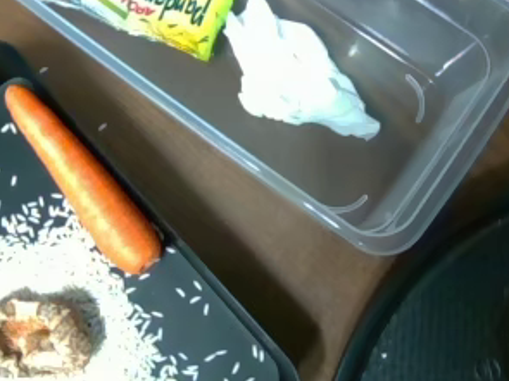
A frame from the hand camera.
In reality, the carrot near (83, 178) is 0.028 metres wide.
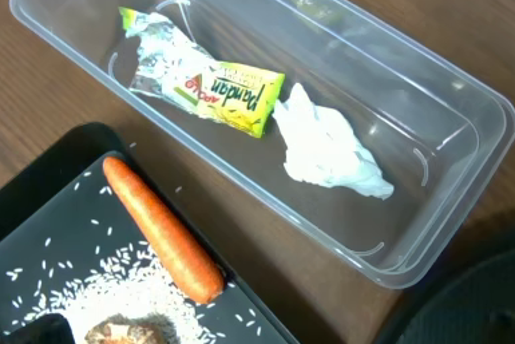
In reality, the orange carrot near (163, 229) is 0.028 metres wide.
